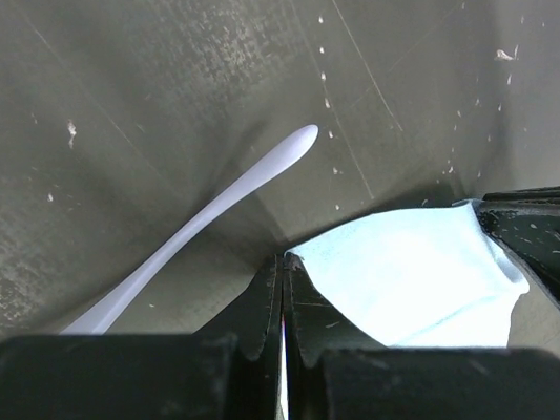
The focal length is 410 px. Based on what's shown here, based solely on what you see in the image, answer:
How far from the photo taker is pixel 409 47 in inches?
5.68

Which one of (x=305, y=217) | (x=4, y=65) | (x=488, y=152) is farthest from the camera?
(x=488, y=152)

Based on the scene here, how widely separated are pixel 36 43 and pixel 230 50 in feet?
0.164

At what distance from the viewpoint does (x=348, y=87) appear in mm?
140

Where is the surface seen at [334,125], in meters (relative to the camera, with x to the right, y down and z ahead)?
(0.019, -0.029, 0.143)

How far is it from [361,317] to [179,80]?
0.125m

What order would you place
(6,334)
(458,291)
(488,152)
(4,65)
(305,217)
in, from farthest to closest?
1. (458,291)
2. (488,152)
3. (305,217)
4. (6,334)
5. (4,65)

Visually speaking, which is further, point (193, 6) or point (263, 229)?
point (263, 229)

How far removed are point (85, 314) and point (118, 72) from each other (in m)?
0.073

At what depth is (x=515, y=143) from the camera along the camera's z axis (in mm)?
184

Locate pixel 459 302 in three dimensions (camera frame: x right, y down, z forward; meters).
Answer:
(0.091, 0.047, 0.207)

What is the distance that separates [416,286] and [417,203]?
0.138ft

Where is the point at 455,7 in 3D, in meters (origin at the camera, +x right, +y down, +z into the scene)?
(0.063, -0.073, 0.147)

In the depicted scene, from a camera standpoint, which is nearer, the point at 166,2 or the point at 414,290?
the point at 166,2

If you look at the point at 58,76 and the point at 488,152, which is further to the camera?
the point at 488,152

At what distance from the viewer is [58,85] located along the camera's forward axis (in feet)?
0.345

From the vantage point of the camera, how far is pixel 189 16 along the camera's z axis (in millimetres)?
112

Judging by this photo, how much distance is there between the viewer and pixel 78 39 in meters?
0.104

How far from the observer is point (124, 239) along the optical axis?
12.6 cm

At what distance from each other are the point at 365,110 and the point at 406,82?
0.064ft

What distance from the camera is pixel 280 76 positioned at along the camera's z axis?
0.129 meters

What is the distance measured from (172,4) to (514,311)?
23.5 cm

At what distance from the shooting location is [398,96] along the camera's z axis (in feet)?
0.491
